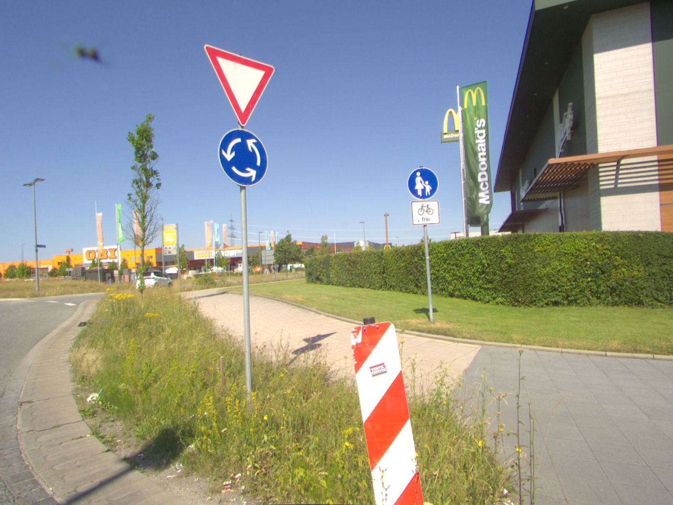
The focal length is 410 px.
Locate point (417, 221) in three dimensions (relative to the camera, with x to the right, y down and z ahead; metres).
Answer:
(1.53, -0.58, 8.07)

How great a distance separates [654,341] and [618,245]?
3.52 meters

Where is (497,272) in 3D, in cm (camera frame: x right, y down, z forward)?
(399, 48, 1057)

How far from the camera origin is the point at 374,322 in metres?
8.37

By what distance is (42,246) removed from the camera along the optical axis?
25.2 metres

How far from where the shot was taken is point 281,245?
45071mm

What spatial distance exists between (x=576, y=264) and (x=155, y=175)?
42.1ft

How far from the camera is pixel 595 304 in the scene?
947cm

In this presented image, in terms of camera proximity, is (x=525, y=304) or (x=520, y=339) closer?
(x=520, y=339)

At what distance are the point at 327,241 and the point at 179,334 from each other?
49656 mm

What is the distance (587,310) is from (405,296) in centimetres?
530

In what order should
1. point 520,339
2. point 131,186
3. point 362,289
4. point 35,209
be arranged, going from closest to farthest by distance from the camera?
point 520,339
point 131,186
point 362,289
point 35,209

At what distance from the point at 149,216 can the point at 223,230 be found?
211 ft

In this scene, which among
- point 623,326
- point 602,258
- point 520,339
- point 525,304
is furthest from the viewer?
point 525,304

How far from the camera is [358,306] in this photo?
1126 cm

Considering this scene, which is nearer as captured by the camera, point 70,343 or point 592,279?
point 70,343

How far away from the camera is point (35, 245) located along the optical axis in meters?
24.8

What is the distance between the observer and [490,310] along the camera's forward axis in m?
9.98

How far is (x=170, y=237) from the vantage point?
167ft

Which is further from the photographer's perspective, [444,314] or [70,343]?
[444,314]

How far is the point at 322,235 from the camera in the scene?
187ft

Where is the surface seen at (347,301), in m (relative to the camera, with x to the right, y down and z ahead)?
(0.32, 1.46, 12.94)

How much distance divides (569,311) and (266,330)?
6.41m
